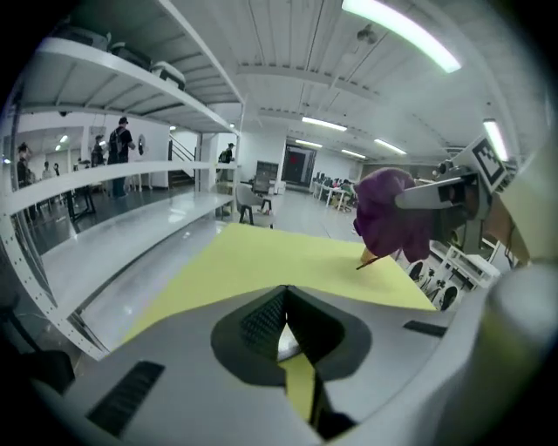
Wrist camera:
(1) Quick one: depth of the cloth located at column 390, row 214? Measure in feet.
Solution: 0.5 ft
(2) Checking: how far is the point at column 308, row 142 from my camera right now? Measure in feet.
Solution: 15.5 ft
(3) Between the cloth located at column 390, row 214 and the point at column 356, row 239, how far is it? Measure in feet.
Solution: 9.3 ft
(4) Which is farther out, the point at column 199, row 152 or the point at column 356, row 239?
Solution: the point at column 356, row 239
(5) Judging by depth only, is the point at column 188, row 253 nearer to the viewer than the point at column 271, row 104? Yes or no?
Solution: yes
